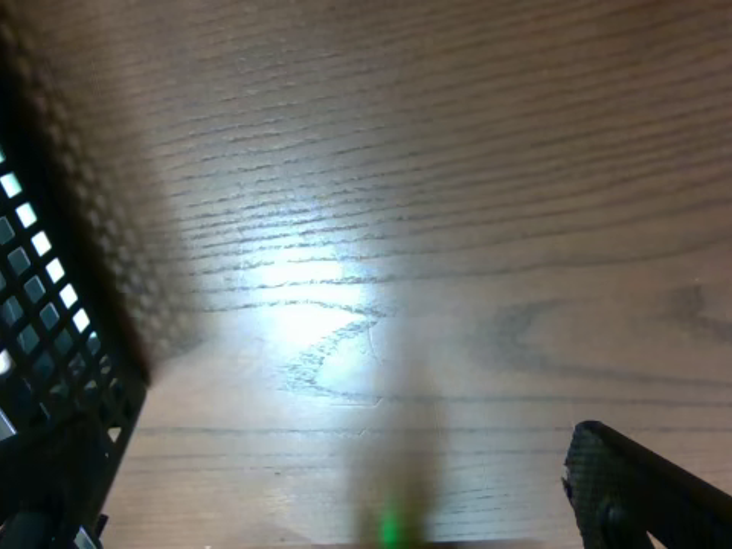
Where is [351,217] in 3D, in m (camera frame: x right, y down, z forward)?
(-0.006, -0.023, 0.203)

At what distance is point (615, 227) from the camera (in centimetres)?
20.1

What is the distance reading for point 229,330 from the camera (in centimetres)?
23.2

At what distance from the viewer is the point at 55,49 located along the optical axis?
0.569ft

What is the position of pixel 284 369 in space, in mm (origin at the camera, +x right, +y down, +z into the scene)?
(-40, 47, 242)

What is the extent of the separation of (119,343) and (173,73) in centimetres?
13.0

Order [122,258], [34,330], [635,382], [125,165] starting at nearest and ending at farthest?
[34,330], [125,165], [122,258], [635,382]

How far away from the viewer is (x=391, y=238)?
0.207m

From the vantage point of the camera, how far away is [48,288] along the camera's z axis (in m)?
0.184

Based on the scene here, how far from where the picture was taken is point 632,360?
9.14 inches

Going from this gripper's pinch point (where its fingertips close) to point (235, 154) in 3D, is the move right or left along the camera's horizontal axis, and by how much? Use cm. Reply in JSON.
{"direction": "left", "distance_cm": 4.4}

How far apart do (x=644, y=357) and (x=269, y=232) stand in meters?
0.176

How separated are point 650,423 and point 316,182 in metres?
0.199

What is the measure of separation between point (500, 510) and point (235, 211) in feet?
0.731

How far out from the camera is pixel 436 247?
8.19 inches

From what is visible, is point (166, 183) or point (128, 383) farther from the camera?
point (128, 383)

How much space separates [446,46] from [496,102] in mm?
27

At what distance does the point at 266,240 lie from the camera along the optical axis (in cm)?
20.8

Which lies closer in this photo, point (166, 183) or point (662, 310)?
point (166, 183)

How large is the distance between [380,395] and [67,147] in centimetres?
17.9

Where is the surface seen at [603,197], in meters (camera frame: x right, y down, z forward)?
(0.090, -0.030, 0.195)

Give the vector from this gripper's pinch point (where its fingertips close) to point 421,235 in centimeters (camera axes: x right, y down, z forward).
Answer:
(2.9, -5.0, 11.1)

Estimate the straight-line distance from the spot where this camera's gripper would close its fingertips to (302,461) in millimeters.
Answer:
194

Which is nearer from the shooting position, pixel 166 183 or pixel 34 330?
pixel 34 330

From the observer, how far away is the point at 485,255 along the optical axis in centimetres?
20.9

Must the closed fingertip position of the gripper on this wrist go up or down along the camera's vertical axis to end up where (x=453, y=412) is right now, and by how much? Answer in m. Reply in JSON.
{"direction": "down", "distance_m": 0.035}

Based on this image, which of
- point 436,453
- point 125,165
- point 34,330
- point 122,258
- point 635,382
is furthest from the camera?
point 436,453
